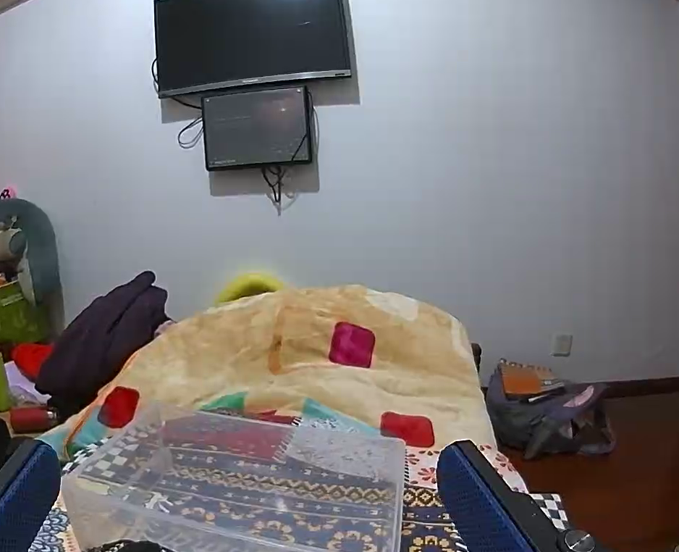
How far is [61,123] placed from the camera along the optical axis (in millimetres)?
1608

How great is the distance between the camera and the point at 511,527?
7.8 cm

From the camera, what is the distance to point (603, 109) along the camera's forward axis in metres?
1.533

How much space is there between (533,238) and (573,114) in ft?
1.789

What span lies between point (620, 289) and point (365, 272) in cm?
113.6

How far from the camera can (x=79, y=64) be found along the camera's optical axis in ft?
5.099

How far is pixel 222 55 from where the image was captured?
1481 millimetres

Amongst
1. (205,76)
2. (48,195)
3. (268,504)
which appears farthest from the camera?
(48,195)

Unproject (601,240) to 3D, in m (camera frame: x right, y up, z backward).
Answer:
(1.104, 0.170, -1.639)

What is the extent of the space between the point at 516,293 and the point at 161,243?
1441mm

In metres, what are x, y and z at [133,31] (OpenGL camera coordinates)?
(-0.791, 1.055, -1.530)

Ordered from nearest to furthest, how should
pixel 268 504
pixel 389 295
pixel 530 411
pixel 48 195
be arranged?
pixel 268 504, pixel 389 295, pixel 530 411, pixel 48 195

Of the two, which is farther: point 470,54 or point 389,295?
point 470,54

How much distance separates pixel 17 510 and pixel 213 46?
1.719 metres

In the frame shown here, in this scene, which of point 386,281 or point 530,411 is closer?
point 530,411

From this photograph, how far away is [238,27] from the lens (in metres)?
1.459

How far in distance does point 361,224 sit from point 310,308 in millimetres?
808

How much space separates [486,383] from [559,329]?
390mm

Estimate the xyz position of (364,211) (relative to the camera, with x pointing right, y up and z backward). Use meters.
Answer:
(0.097, 0.240, -1.661)

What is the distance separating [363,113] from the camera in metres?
1.587

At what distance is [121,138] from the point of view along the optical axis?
1621 millimetres

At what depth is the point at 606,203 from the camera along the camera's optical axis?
1.605m
